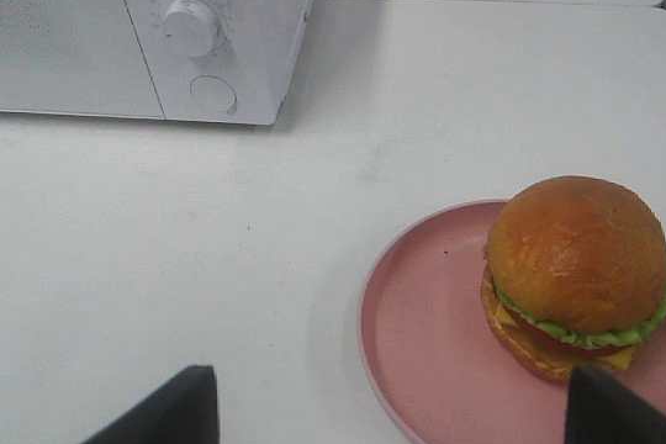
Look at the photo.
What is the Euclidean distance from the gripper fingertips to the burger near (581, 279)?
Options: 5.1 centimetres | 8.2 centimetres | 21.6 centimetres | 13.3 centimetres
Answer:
21.6 centimetres
